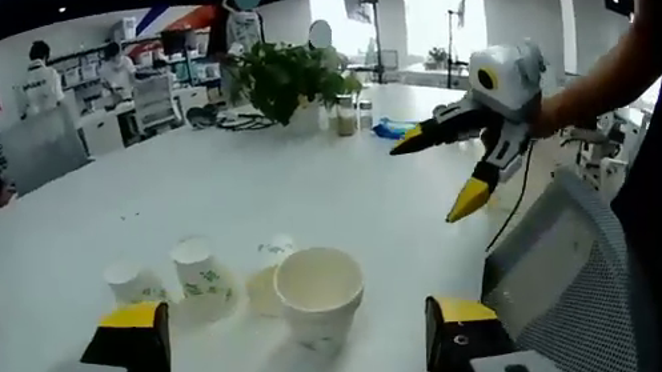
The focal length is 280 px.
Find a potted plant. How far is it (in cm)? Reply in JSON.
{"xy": [285, 82], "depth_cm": 75.3}
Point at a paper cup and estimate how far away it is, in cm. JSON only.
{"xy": [135, 284], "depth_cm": 23.9}
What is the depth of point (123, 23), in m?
3.79
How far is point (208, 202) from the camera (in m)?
0.56
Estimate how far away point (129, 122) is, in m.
2.65
